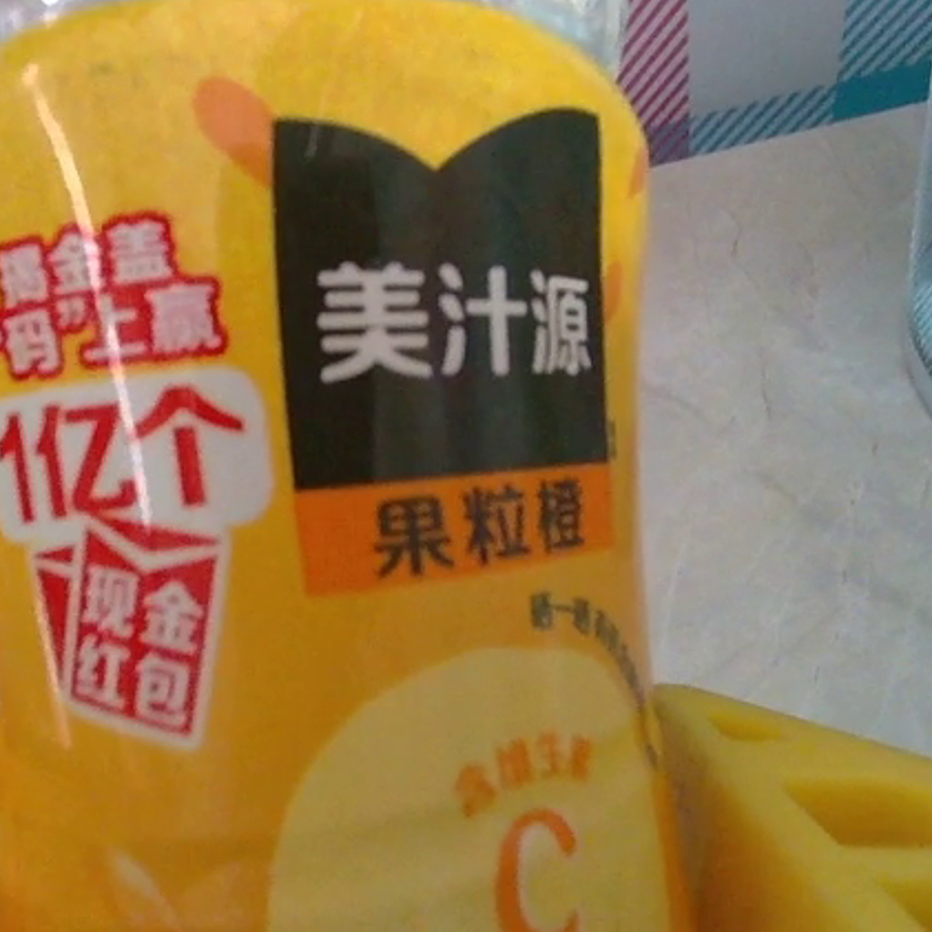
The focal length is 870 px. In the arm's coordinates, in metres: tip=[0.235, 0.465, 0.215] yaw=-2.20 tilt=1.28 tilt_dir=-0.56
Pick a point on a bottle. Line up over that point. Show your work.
Bottle: pixel (264, 191)
Spot straight below the gripper: (377, 731)
Offset right in the image: about 0.006 m, after correcting for the viewing angle (in raw pixels, the point is left of the landing spot)
Offset up in the image: about 0.009 m
Image right, in the arm's axes = (cos(yaw), sin(yaw)) = (cos(-2.20), sin(-2.20)) = (-0.589, -0.808)
Image up, in the arm's axes = (-sin(yaw), cos(yaw)) = (0.808, -0.589)
Move = offset right * image right + offset up * image up = 0.006 * (-0.589, -0.808) + 0.009 * (0.808, -0.589) = (0.004, -0.010) m
New position = tip + move = (0.235, 0.465) + (0.004, -0.010) = (0.239, 0.455) m
Distance to move = sqrt(0.004^2 + (-0.010)^2) = 0.011 m
Lined up already (within 0.02 m)? 0.011 < 0.02, so yes
